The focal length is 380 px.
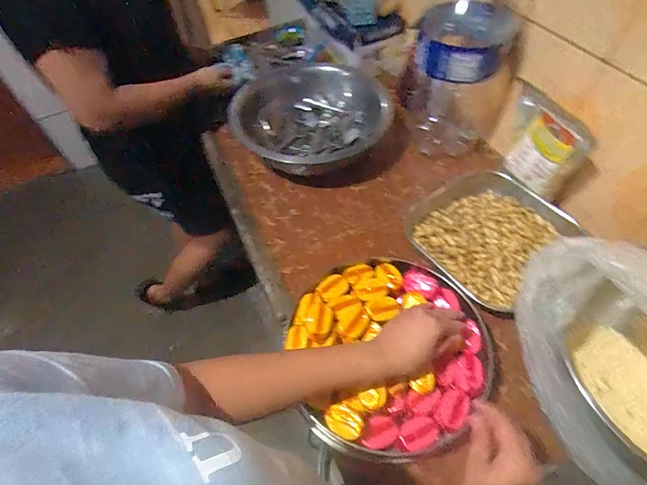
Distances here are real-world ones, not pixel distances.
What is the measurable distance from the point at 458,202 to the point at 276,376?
0.532m

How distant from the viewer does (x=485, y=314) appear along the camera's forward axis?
2.098ft

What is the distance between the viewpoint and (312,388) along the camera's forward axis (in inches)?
18.25

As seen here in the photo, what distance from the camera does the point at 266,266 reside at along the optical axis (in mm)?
743

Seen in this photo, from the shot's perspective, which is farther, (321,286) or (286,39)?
(286,39)

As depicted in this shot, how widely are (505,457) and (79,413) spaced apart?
15.44 inches

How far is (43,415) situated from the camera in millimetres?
204

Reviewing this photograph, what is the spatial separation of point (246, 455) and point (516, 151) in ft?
2.424

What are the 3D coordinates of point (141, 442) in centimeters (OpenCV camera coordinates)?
(-10.6, 11.7, 22.1)

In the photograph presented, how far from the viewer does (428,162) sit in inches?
35.21

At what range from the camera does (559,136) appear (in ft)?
2.196

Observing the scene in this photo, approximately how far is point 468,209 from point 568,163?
185mm

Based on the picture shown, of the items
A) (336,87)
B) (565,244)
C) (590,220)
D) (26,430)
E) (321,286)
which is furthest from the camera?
(336,87)

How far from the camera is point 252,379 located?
0.448 m

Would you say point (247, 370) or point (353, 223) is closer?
point (247, 370)

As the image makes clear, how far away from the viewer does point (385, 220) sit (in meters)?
0.808

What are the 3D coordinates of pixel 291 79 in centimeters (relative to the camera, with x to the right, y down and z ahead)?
(-8.2, -42.5, 98.7)

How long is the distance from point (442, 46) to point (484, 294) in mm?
474

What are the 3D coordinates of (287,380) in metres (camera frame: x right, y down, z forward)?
(-0.043, 0.166, 0.457)

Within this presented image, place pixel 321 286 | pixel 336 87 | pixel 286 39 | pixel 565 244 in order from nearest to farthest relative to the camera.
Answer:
1. pixel 565 244
2. pixel 321 286
3. pixel 336 87
4. pixel 286 39

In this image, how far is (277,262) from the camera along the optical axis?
755 mm

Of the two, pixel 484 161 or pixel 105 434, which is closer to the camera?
pixel 105 434

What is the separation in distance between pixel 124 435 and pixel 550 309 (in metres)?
0.488
